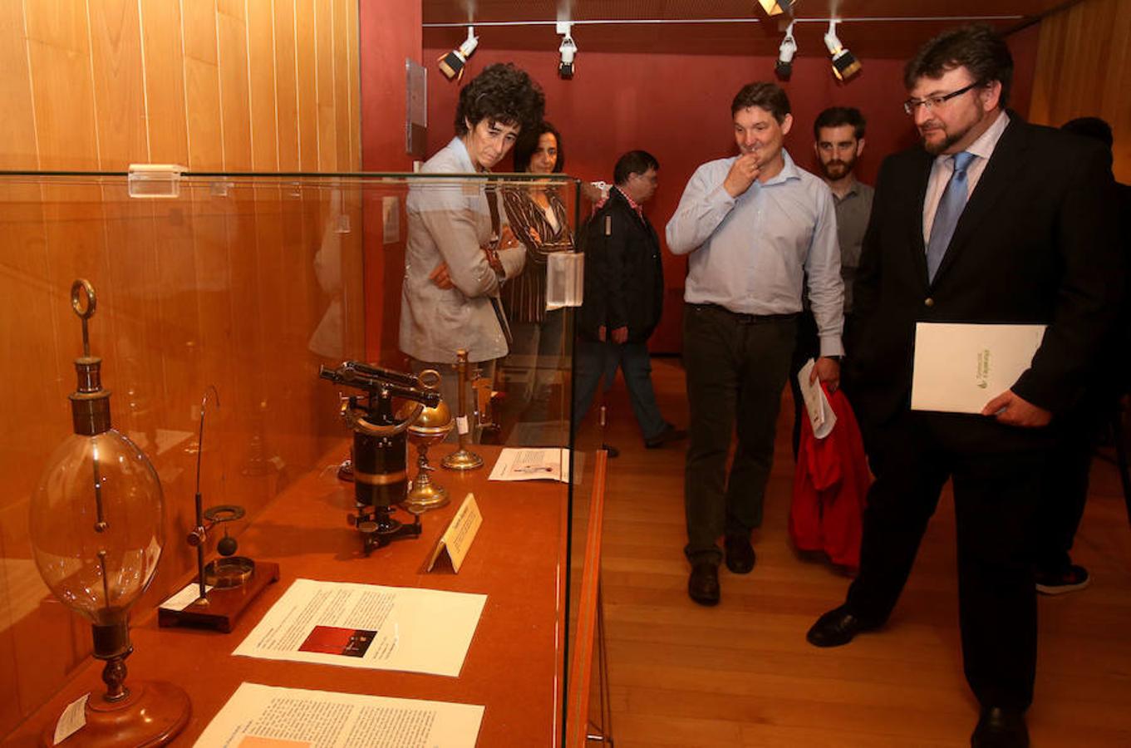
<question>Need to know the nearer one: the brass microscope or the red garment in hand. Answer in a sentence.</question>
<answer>The brass microscope is closer.</answer>
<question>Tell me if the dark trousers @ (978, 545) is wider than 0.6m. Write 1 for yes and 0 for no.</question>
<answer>0</answer>
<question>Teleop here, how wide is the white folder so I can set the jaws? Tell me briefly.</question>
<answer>Close to 0.19m.</answer>
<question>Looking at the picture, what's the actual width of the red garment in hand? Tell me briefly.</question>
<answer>0.22m, roughly.</answer>
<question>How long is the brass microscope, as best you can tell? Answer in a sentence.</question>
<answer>I'd put the brass microscope at 0.31m.</answer>
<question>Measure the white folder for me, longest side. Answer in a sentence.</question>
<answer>I'd say 0.30m.</answer>
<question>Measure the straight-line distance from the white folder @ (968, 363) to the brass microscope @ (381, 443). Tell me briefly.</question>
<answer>1.31m or so.</answer>
